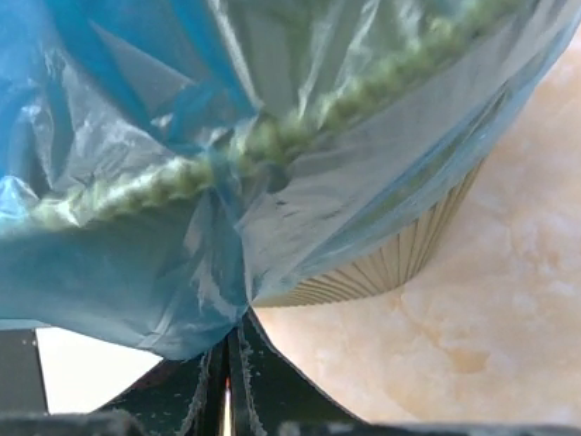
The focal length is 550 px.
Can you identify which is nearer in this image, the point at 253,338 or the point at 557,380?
the point at 253,338

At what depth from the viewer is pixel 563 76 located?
1.147 ft

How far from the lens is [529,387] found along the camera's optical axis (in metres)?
0.311

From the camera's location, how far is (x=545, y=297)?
0.322 m

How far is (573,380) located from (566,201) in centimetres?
10.0

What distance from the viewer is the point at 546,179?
0.337 m

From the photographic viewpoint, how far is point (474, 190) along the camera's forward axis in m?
0.345

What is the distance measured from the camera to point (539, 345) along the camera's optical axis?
31.6 cm

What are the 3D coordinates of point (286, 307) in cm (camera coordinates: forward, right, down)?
(35.2, -0.3, 5.7)

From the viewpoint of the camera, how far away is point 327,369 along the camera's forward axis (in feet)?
1.106

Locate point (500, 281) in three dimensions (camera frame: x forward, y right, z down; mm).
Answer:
(328, 121, 37)

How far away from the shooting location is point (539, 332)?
31.7 centimetres

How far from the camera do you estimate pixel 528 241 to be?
33.1 cm

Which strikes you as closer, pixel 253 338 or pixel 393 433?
pixel 393 433

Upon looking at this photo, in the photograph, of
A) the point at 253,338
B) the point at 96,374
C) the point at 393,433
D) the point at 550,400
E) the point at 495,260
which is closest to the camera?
the point at 393,433

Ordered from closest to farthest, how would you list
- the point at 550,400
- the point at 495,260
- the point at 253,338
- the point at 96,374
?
the point at 253,338 → the point at 550,400 → the point at 495,260 → the point at 96,374

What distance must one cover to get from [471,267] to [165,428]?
29.3 centimetres

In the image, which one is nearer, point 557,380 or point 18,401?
point 557,380

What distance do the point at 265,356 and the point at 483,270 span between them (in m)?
0.259

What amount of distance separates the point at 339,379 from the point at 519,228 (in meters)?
0.138

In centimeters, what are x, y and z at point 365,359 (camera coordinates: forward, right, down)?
(33.4, 4.4, 8.5)

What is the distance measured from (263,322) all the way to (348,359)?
0.058m

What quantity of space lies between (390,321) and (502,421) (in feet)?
0.265
